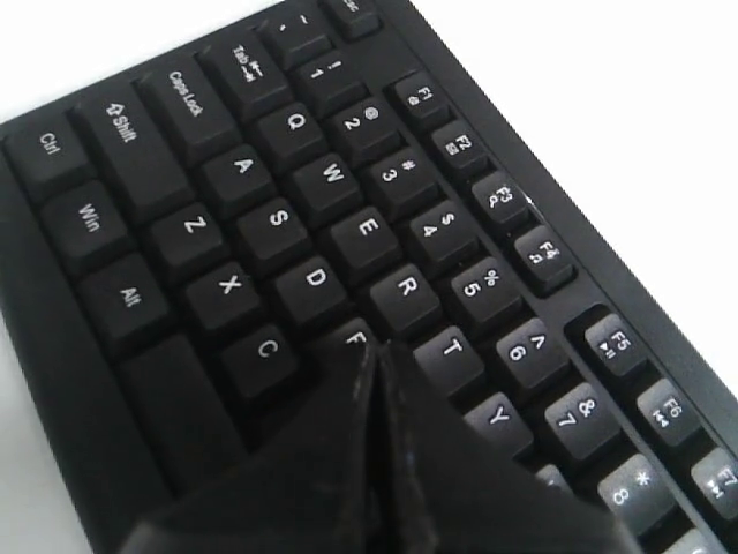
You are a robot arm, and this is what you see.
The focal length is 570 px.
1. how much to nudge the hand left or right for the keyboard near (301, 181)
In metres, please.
0.019 left
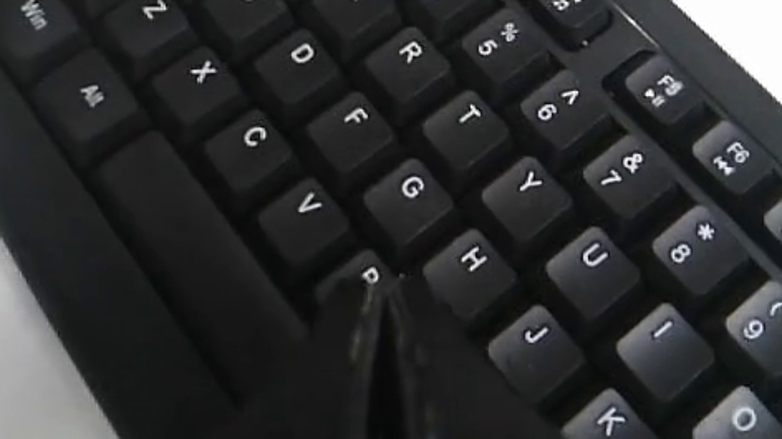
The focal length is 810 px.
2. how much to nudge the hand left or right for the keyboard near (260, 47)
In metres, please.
0.025 left
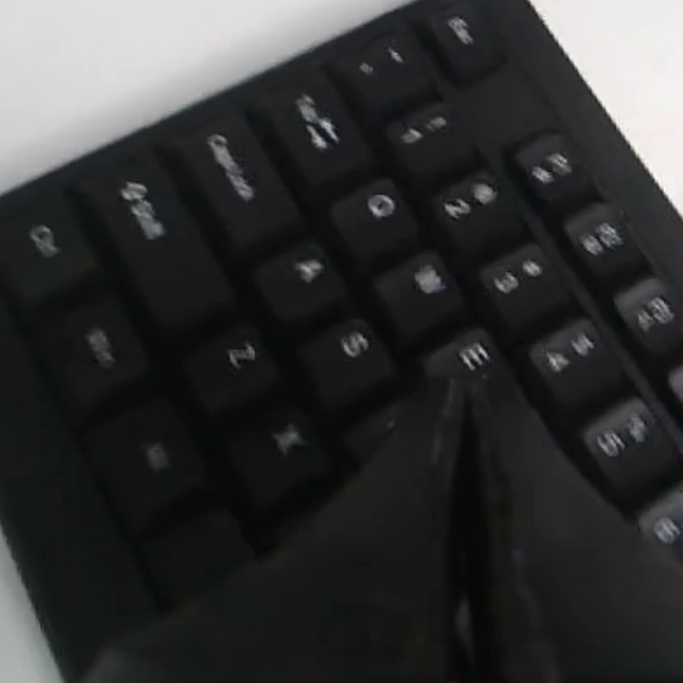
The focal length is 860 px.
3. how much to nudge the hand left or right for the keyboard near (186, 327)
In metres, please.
0.052 left
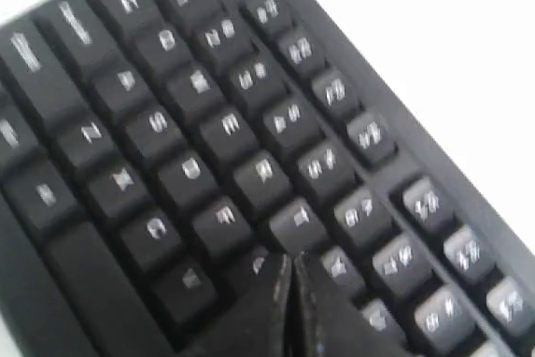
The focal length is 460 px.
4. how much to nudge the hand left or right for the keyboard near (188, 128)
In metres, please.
0.034 left
